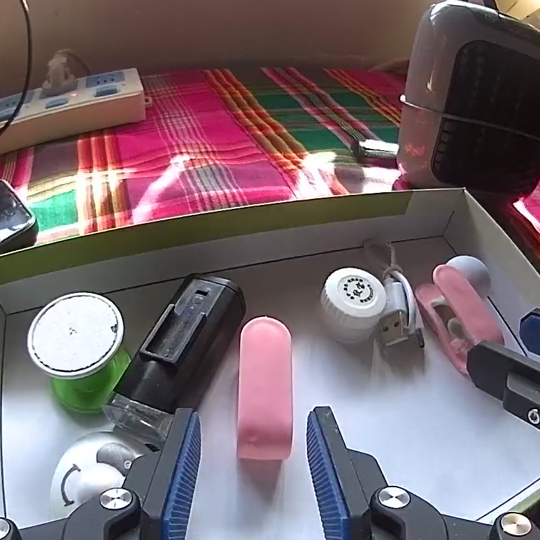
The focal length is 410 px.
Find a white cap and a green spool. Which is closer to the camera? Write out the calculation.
White cap: at (353, 296), depth ≈ 16.2 cm
Green spool: at (75, 338), depth ≈ 12.5 cm
Comparison: 12.5 < 16.2
Closer to the camera: green spool
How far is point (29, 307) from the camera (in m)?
0.167
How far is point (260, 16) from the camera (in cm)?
37.2
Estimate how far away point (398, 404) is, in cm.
15.4
